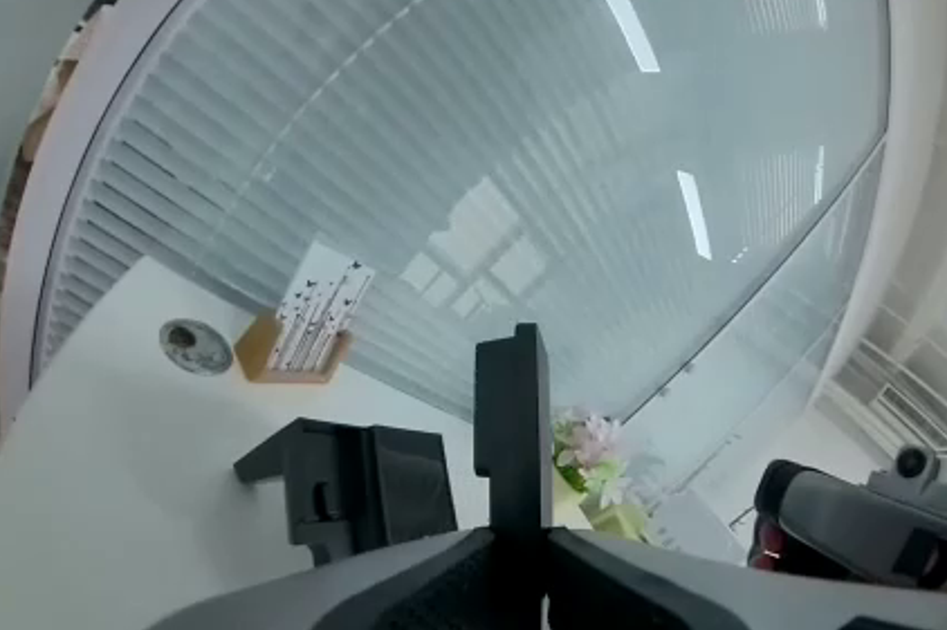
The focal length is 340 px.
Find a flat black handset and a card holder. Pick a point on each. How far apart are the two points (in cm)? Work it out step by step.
Flat black handset: at (515, 438), depth: about 11.3 cm
Card holder: at (308, 319), depth: about 29.1 cm
Difference in the image plane: about 20.8 cm
Depth difference = 29.1 - 11.3 = 17.8 cm
Straight-line distance = sqrt(difference in the image plane^2 + depth difference^2) = sqrt(20.8^2 + 17.8^2) = 27.4 cm
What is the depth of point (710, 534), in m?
0.958
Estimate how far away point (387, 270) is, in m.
0.389
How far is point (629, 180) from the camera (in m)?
0.459
